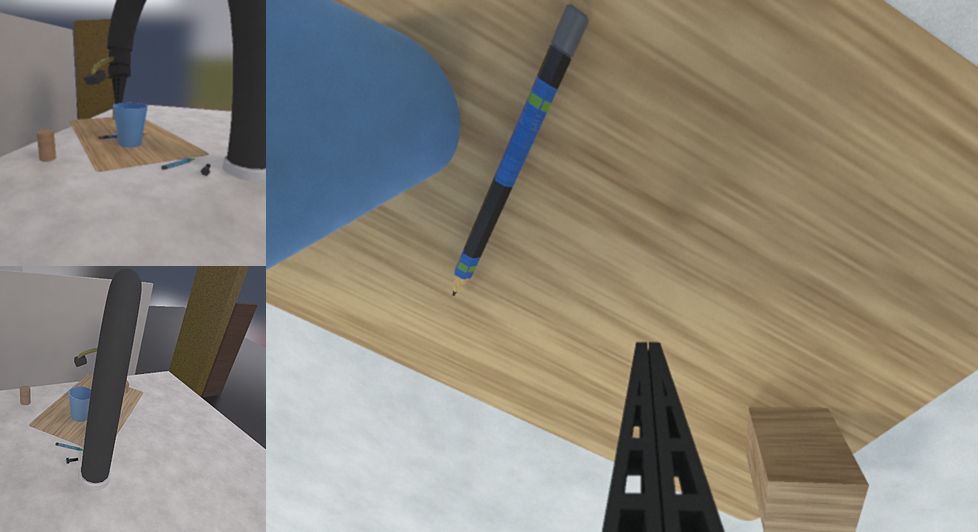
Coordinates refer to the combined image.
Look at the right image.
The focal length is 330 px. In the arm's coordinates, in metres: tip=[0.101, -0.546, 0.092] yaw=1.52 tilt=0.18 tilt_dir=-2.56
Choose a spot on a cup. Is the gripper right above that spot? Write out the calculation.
Cup: at (345, 120)
Where the gripper would land: (652, 279)
Error right in the image ≈ -0.080 m
Error up in the image ≈ 0.076 m
Image right, in the arm's axes = (cos(yaw), sin(yaw)) = (cos(1.52), sin(1.52)) = (0.051, 0.999)
Image up, in the arm's axes = (-sin(yaw), cos(yaw)) = (-0.999, 0.051)
Move = error right × image right + error up × image up = -0.080 × (0.051, 0.999) + 0.076 × (-0.999, 0.051) = (-0.080, -0.076) m
Target = tip + move = (0.101, -0.546) + (-0.080, -0.076) = (0.021, -0.622) m
Length of the move = √((-0.080)² + (-0.076)²) = 0.110 m
Lined up (within 0.02 m)? 0.110 ≥ 0.02, so no
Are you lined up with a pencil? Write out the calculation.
Pencil: at (521, 138)
Where the gripper would land: (652, 279)
Error right in the image ≈ -0.057 m
Error up in the image ≈ 0.067 m
Image right, in the arm's axes = (cos(yaw), sin(yaw)) = (cos(1.52), sin(1.52)) = (0.051, 0.999)
Image up, in the arm's axes = (-sin(yaw), cos(yaw)) = (-0.999, 0.051)
Move = error right × image right + error up × image up = -0.057 × (0.051, 0.999) + 0.067 × (-0.999, 0.051) = (-0.070, -0.054) m
Target = tip + move = (0.101, -0.546) + (-0.070, -0.054) = (0.031, -0.600) m
Length of the move = √((-0.070)² + (-0.054)²) = 0.088 m
Lined up (within 0.02 m)? 0.088 ≥ 0.02, so no
